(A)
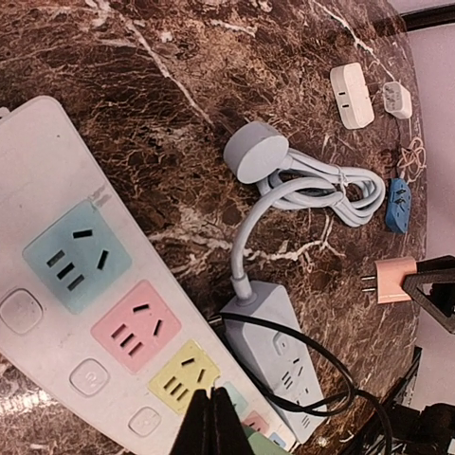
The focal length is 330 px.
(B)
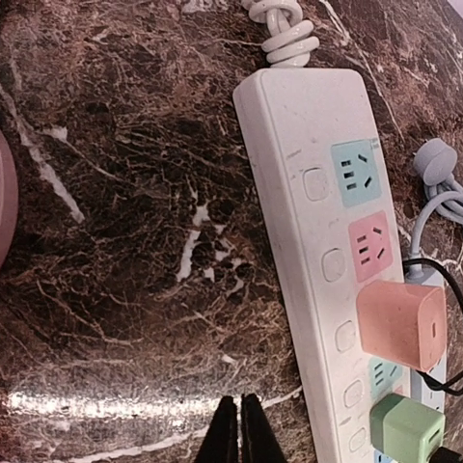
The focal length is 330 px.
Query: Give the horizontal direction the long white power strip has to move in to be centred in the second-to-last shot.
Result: right
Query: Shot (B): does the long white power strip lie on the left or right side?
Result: right
